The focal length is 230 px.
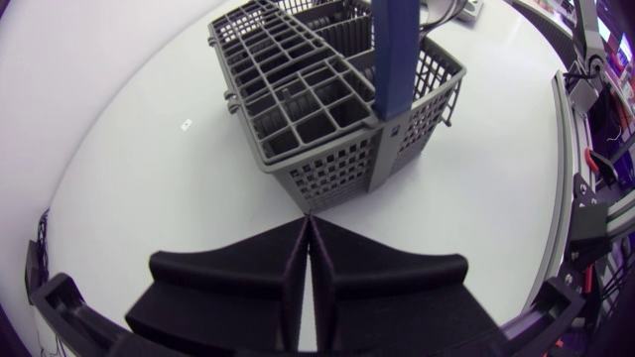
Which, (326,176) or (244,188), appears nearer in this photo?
(326,176)

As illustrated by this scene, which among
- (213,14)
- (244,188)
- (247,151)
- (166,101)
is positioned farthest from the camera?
(213,14)

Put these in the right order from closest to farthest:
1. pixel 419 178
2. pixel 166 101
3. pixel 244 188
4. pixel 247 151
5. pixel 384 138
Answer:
pixel 384 138, pixel 419 178, pixel 244 188, pixel 247 151, pixel 166 101

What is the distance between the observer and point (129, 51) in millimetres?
408

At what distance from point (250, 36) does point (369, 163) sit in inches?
6.05

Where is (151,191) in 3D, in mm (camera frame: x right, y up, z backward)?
(-220, -42, -259)

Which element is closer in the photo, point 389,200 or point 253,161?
point 389,200

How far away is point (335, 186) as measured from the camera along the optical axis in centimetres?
16.9

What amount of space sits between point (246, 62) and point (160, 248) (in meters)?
0.24

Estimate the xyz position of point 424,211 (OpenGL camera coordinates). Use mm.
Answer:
(113, -49, -194)

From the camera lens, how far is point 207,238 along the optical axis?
218 mm

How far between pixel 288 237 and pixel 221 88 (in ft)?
1.03

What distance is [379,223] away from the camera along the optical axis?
19.8cm

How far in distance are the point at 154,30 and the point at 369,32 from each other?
584 millimetres

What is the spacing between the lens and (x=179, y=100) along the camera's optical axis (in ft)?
1.10

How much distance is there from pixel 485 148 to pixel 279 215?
25.2cm

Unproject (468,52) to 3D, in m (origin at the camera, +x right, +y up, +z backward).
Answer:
(0.282, 0.192, -0.285)

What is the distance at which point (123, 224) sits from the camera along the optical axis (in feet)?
0.80

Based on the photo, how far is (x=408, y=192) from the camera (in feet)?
0.68

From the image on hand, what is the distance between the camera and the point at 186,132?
11.61 inches

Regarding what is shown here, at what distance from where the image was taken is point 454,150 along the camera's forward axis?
21.6cm

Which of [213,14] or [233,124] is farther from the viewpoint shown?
[213,14]

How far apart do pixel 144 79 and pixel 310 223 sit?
557 mm
